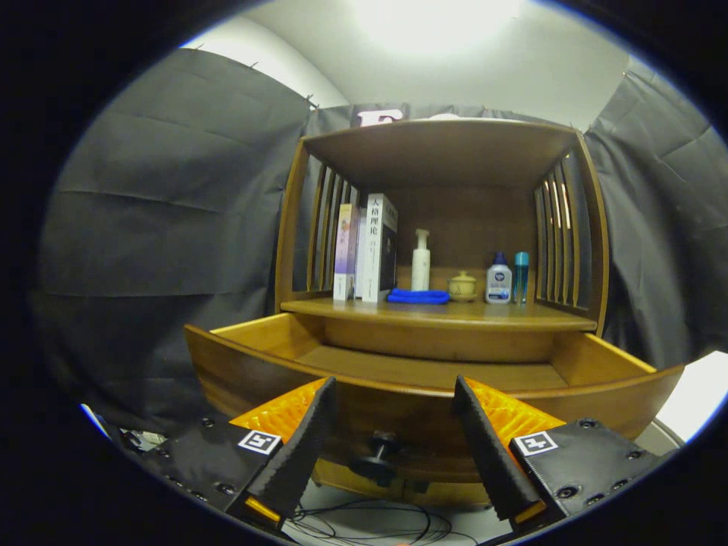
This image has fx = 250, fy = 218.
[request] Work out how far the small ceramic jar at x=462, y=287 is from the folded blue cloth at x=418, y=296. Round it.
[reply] 0.12 metres
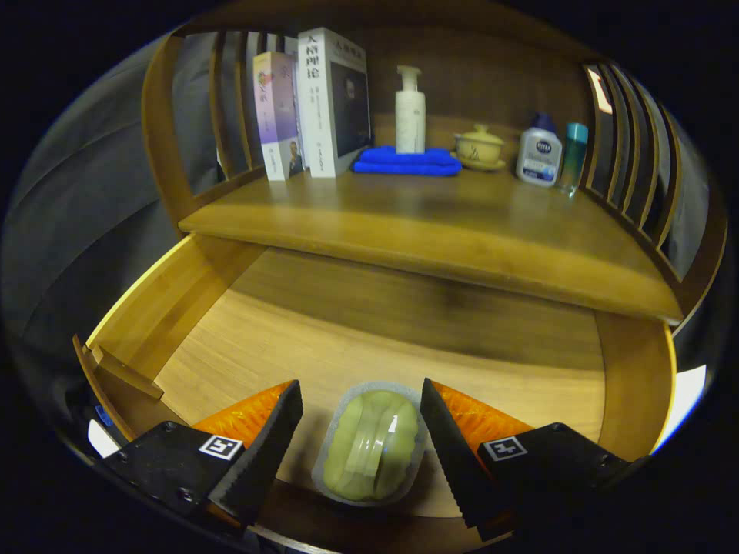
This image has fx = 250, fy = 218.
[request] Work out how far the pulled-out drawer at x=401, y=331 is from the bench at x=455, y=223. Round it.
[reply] 0.13 metres
